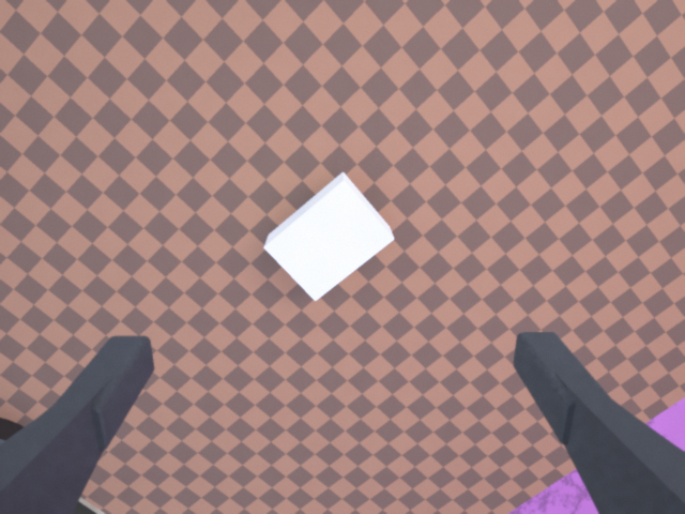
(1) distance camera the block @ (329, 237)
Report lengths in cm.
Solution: 28.9
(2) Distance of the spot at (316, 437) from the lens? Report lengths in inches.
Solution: 14.5
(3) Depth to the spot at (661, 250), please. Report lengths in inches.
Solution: 12.7
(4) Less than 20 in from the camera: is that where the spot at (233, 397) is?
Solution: yep
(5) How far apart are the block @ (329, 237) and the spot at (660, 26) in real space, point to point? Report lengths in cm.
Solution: 21.5
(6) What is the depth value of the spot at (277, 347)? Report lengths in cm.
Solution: 34.0
